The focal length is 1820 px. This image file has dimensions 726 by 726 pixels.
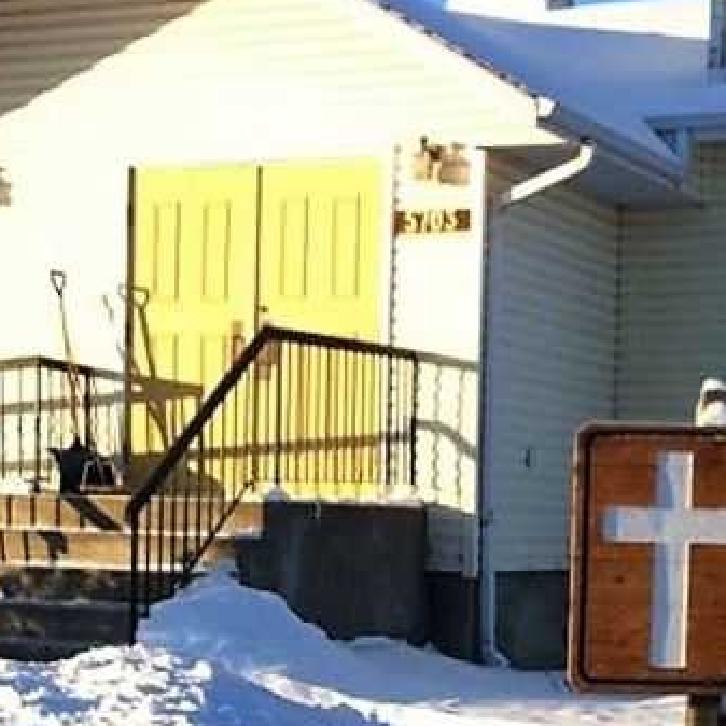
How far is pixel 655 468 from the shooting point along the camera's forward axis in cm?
521

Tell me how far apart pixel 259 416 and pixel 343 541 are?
1459mm

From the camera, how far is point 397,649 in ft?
35.8

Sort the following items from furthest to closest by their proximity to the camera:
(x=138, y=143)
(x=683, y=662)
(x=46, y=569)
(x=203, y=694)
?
(x=138, y=143) > (x=46, y=569) > (x=203, y=694) > (x=683, y=662)

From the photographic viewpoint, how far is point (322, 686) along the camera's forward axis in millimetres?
8834

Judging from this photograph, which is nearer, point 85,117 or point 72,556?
point 72,556

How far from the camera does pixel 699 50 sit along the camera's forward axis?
50.8ft

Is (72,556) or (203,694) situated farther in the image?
(72,556)

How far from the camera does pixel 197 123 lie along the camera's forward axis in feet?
40.5

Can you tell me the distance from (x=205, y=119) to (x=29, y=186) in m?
1.48

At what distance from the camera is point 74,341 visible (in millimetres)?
12779

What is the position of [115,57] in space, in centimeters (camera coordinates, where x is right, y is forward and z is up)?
(-171, 1267, 212)

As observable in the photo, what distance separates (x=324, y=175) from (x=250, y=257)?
30.2 inches

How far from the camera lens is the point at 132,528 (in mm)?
9192

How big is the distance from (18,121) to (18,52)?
0.49m

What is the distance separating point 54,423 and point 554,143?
413cm

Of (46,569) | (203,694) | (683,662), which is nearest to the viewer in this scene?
(683,662)

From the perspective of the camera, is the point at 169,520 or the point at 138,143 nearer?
the point at 169,520

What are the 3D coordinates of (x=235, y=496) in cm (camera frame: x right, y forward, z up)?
(-80, 1150, -84)

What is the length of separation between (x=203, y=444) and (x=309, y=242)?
150 cm

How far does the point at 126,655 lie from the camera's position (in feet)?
23.7

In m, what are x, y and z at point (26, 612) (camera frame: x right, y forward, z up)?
(-1.80, 9.92, -1.34)

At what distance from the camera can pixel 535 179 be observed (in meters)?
11.3
